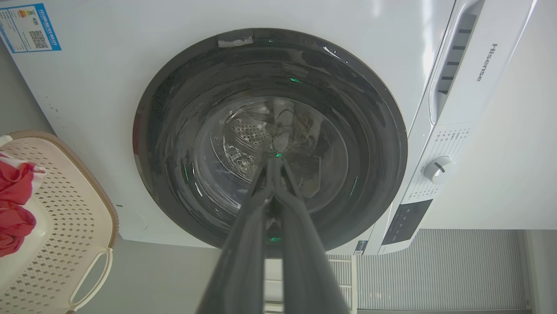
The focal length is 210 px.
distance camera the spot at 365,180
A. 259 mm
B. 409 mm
B
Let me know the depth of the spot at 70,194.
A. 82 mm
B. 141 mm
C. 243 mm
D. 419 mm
D
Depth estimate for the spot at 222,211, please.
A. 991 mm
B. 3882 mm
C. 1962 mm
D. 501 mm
D
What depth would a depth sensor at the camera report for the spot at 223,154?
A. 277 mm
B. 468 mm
B
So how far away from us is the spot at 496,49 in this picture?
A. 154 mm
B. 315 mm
B
